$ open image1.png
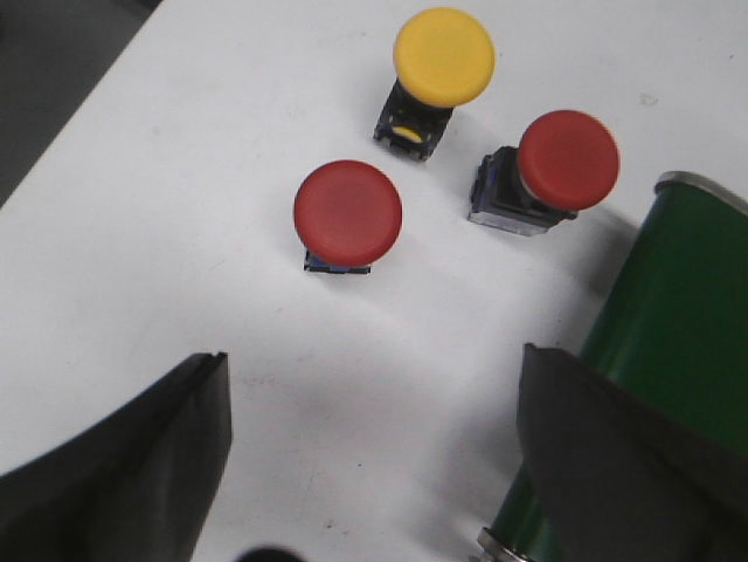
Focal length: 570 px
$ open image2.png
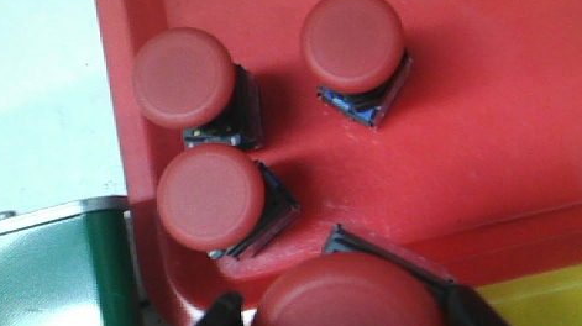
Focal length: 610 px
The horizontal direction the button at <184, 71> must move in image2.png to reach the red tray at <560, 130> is right.
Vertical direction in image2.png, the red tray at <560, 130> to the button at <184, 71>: up.
